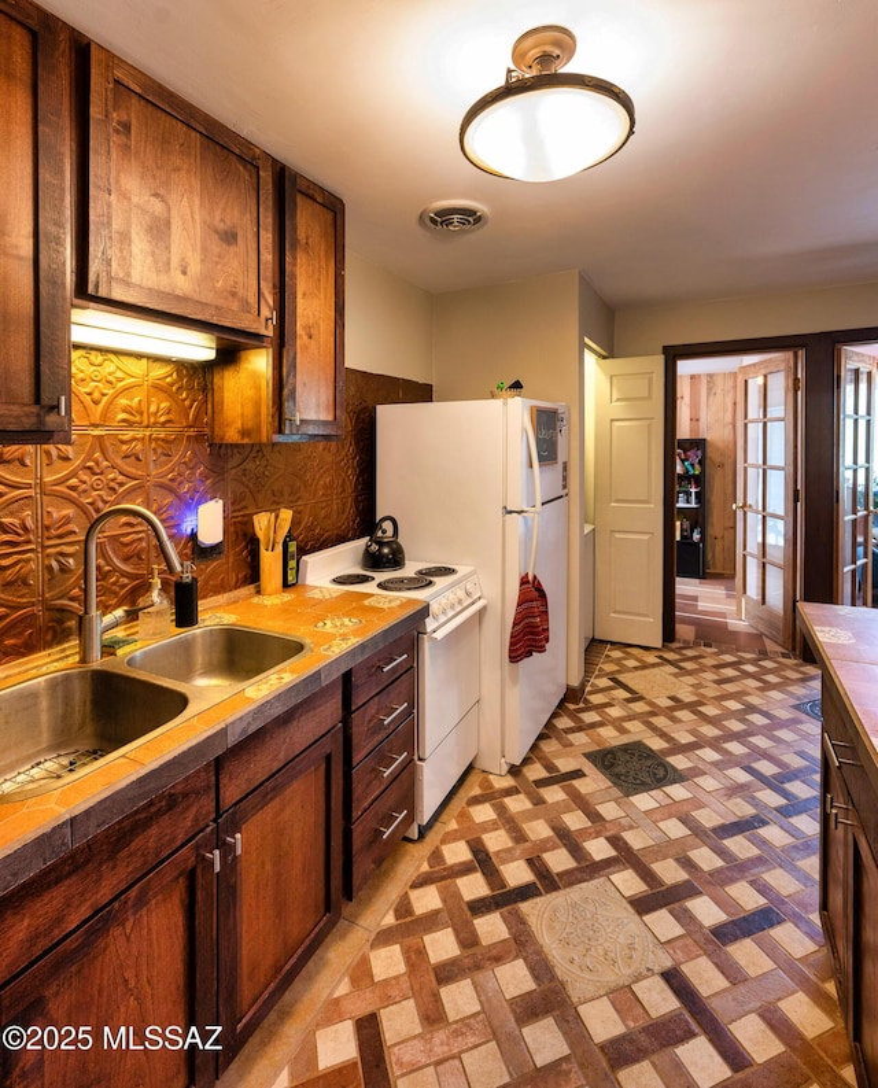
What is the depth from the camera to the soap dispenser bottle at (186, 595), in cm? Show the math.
Edge pixels: (185, 562), (186, 628)
Real size across the line of sight ≈ 20.2 cm
Size in pixels = √((186 - 185)² + (628 - 562)²) = 66 px
Focal length ≈ 590 px
Depth = focal length · real size / size in pixels = 590 · 20.2 / 66 = 180.6 cm
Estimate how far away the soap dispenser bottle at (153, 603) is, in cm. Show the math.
Edge pixels: (154, 565), (154, 640)
Real size across the line of sight ≈ 21.5 cm
Size in pixels = 640 - 565 = 75 px
Depth = focal length · real size / size in pixels = 590 · 21.5 / 75 = 169.1 cm
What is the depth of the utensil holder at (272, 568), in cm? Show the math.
Edge pixels: (271, 550), (271, 596)
Real size across the line of sight ≈ 17.3 cm
Size in pixels = 596 - 550 = 46 px
Depth = focal length · real size / size in pixels = 590 · 17.3 / 46 = 221.9 cm
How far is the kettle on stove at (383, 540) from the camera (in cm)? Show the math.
Edge pixels: (384, 515), (384, 571)
Real size across the line of sight ≈ 25.1 cm
Size in pixels = 571 - 515 = 56 px
Depth = focal length · real size / size in pixels = 590 · 25.1 / 56 = 264.4 cm
